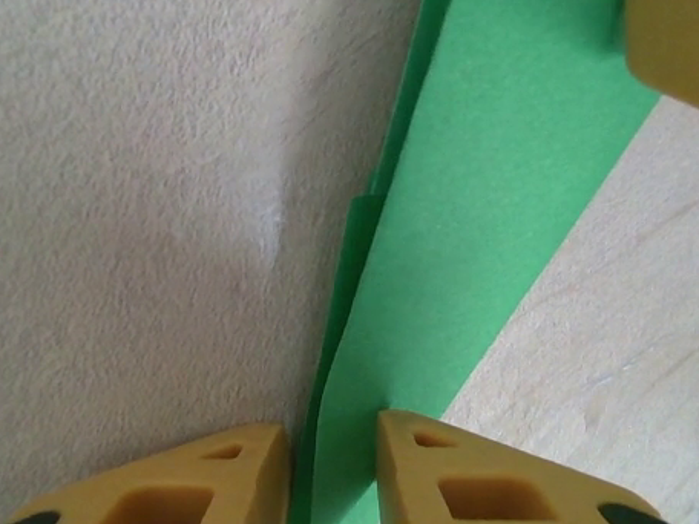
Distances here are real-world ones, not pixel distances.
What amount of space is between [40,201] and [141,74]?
18mm

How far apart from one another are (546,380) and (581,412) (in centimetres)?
1.9

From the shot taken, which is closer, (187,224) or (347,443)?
(187,224)

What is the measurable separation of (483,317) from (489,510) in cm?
3.2

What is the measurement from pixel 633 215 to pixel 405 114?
0.224 ft

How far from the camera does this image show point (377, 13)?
0.260 feet

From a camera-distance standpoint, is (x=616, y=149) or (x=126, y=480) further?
(x=616, y=149)

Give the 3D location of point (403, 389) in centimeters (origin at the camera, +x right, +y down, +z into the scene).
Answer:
(0.8, 2.0, 9.6)

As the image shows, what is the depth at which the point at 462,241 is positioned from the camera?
0.089 metres

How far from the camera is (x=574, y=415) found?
0.139 meters

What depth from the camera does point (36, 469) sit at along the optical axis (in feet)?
0.242

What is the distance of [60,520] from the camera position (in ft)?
0.207

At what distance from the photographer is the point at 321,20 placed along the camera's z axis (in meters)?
0.075

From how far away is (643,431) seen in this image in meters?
0.160

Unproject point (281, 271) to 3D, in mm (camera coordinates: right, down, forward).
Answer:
(-10, 1, 84)

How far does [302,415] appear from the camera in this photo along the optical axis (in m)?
0.095

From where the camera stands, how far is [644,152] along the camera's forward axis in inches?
4.82

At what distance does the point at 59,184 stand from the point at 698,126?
0.128 metres

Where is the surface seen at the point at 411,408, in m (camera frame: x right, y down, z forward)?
(0.010, 0.024, 0.099)

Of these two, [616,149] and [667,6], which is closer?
[667,6]

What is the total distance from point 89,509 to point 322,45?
62mm
